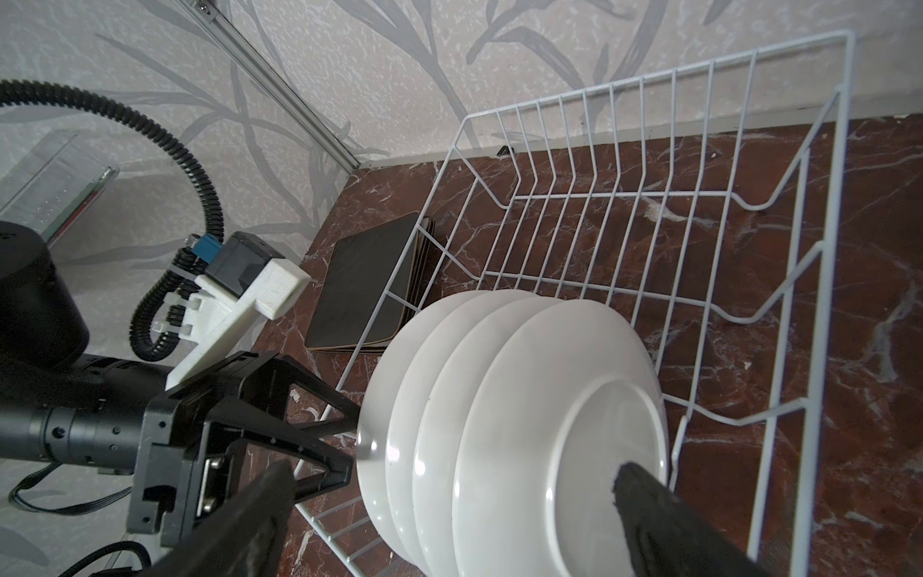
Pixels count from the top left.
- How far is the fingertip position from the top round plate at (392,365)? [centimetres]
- 12.3 cm
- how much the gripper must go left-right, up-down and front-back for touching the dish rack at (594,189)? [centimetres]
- 18.8 cm to the right, 1.1 cm up, 35.7 cm forward
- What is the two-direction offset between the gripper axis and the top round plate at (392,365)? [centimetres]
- 3.5 cm to the left, 4.9 cm down
